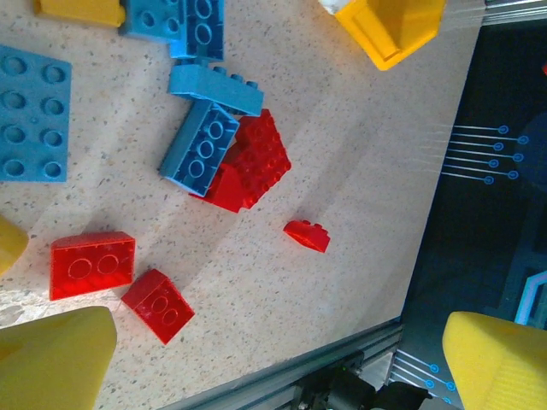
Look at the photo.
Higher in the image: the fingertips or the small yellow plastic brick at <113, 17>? the small yellow plastic brick at <113, 17>
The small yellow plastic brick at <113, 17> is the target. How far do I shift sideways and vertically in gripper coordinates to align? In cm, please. left 9.3 centimeters and up 8.2 centimeters
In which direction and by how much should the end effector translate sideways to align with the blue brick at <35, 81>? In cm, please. left 12.0 centimeters
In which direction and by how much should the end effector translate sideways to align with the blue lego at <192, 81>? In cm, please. left 5.7 centimeters
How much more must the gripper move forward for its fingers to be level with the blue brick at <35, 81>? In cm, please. approximately 10.2 centimeters
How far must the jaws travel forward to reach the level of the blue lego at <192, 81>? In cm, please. approximately 15.9 centimeters
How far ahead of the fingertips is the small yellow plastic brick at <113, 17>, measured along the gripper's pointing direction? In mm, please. approximately 142 millimeters
